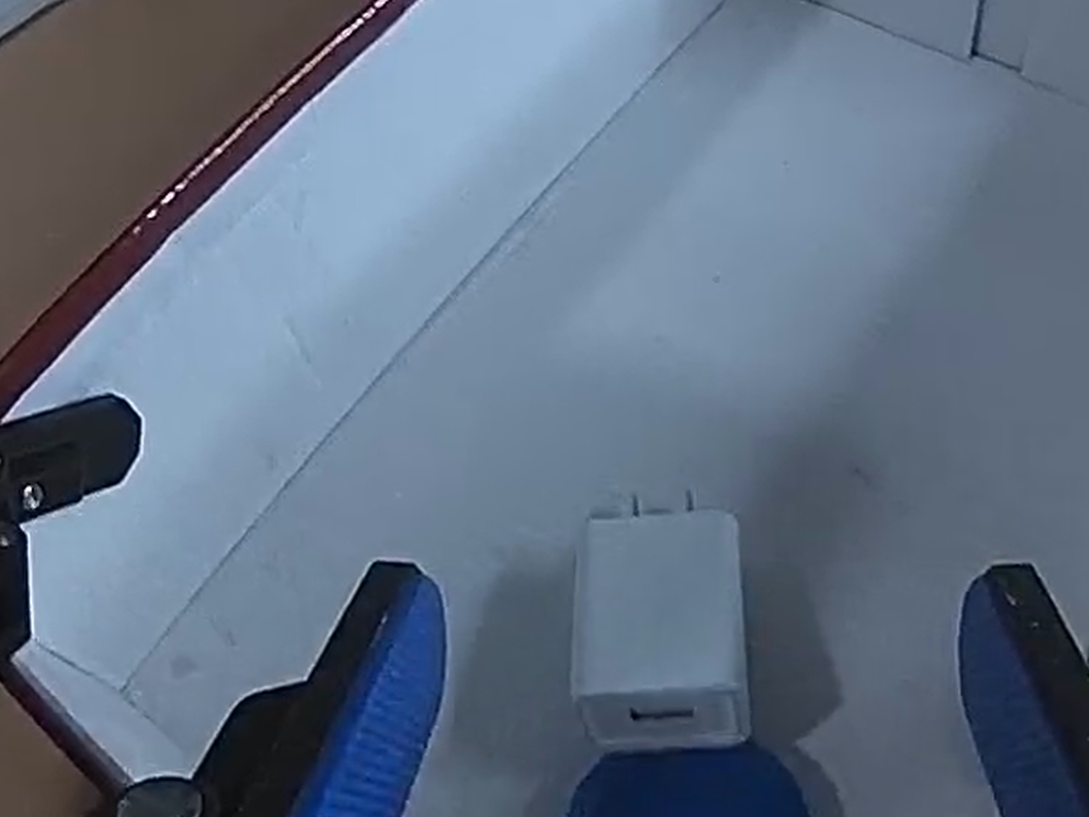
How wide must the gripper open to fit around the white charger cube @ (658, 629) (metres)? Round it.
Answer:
approx. 0.04 m
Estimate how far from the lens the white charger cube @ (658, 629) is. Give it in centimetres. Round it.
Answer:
approx. 23 cm
